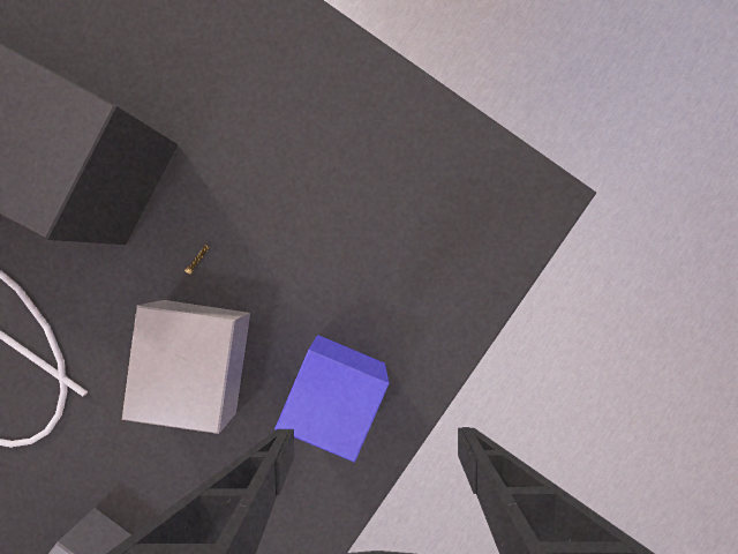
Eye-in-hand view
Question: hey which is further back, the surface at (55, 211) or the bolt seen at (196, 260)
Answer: bolt seen at (196, 260)

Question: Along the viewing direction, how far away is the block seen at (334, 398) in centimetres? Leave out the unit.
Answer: 20.5

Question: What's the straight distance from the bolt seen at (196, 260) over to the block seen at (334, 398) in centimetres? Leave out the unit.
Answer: 11.1

